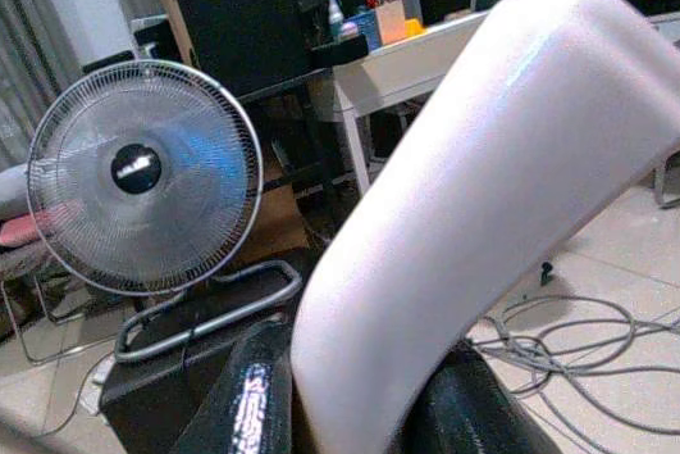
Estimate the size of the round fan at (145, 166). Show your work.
Physical size ≈ 42.5 cm
Edge pixels: (145, 60), (145, 294)
Apparent size = 294 − 60 = 234 px
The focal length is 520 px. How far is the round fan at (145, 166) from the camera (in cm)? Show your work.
Distance from the camera = focal length × physical size ÷ apparent size = 520 × 42.5 ÷ 234 = 94.4 cm
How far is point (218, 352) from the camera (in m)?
0.930
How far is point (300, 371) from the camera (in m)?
0.073
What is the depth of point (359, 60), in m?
1.163
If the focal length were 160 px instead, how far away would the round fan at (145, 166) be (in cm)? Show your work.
Distance from the camera = focal length × physical size ÷ apparent size = 160 × 42.5 ÷ 234 = 29.1 cm
